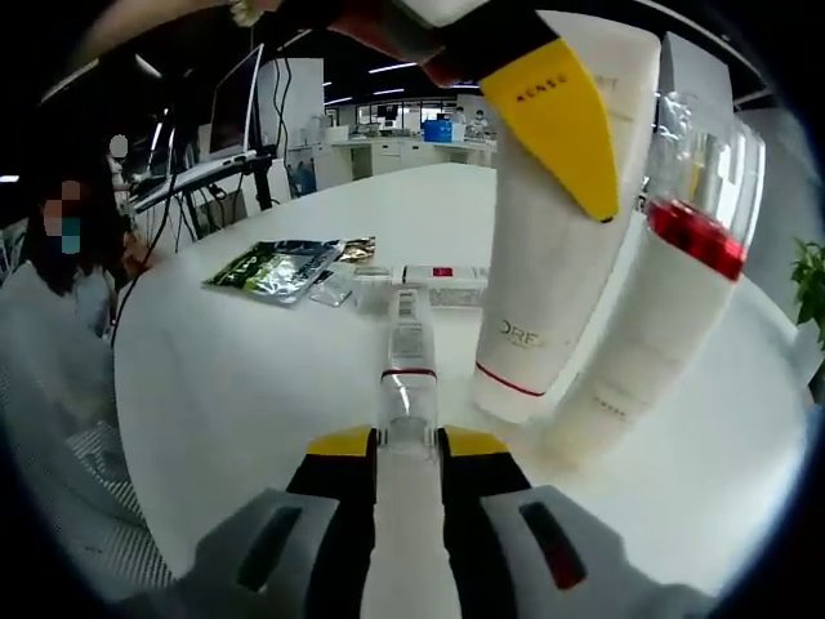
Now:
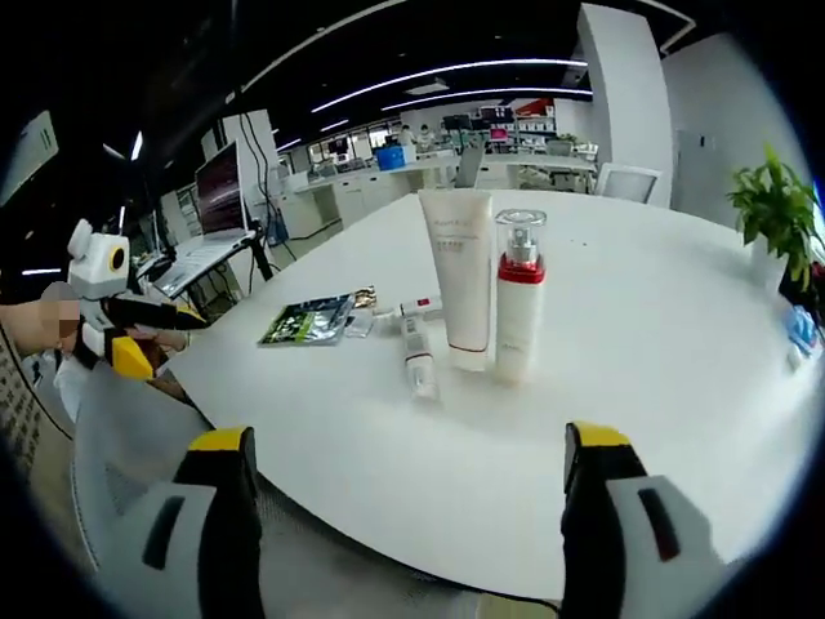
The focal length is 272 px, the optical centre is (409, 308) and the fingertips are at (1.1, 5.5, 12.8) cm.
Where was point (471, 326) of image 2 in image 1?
[537, 342]
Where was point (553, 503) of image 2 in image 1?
out of view
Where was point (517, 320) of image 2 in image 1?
[661, 356]
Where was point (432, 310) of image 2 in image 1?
[458, 288]
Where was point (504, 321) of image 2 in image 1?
[625, 350]
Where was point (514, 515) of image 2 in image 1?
out of view
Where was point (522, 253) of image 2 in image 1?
[712, 191]
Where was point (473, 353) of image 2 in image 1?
[519, 393]
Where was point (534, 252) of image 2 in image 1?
[734, 202]
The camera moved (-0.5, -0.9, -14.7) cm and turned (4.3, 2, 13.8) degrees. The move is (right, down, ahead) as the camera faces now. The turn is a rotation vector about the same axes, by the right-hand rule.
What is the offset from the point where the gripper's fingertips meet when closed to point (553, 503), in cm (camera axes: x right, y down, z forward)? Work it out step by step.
Same point in image 1: out of view, so can't triangulate
Depth ≈ 14.6 cm
Right of the camera ≈ 11.1 cm
Down from the camera ≈ 15.0 cm
From the fingertips = (right, down, depth) - fingertips = (11.1, 15.0, 14.6) - (1.1, 5.5, 12.8) = (10.0, 9.5, 1.8) cm
Is that point where the fingertips would close? no
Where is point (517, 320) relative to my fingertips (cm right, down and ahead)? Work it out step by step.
Same point in image 1: (661, 356)
Lens distortion: too large to triangulate
Depth ≈ 21.1 cm
Right of the camera ≈ 8.9 cm
Down from the camera ≈ 1.0 cm
From the fingertips = (right, down, depth) - fingertips = (8.9, 1.0, 21.1) - (1.1, 5.5, 12.8) = (7.8, -4.5, 8.3) cm
Is that point where the fingertips would close? no
